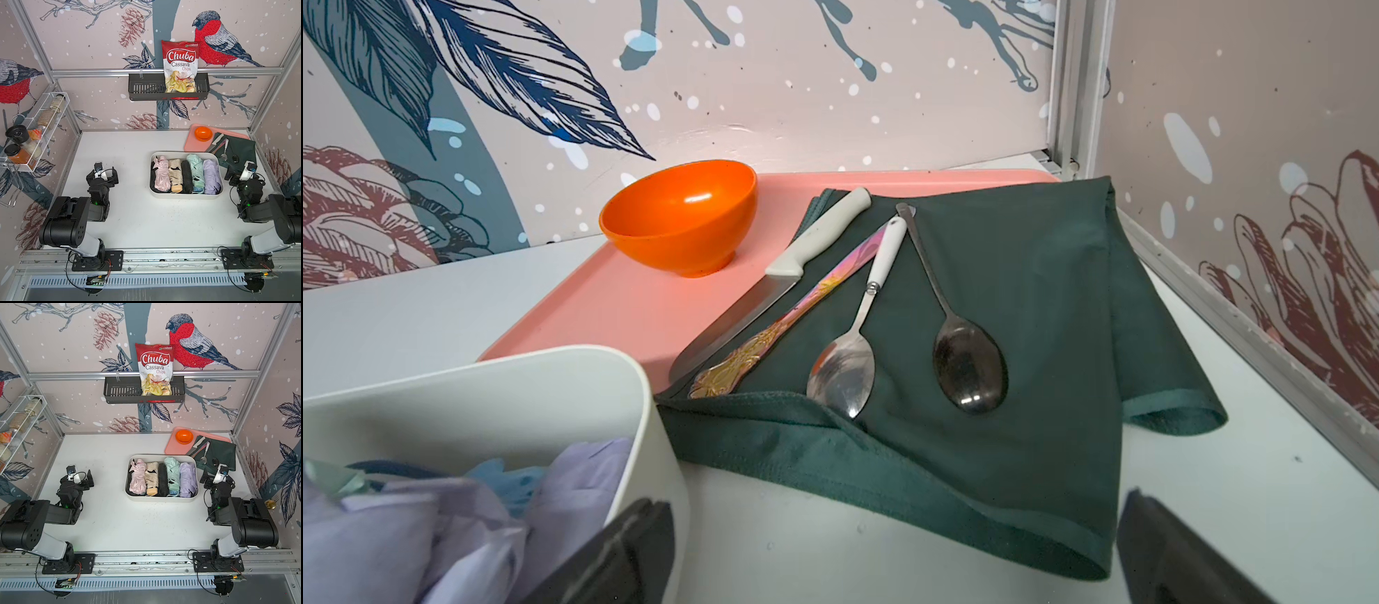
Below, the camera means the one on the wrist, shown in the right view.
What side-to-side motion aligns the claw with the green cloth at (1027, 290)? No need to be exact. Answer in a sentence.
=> Lining my fingers up with the green cloth at (1027, 290) takes a sideways move of 3 inches right.
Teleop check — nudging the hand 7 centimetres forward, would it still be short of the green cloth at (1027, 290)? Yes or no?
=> Yes.
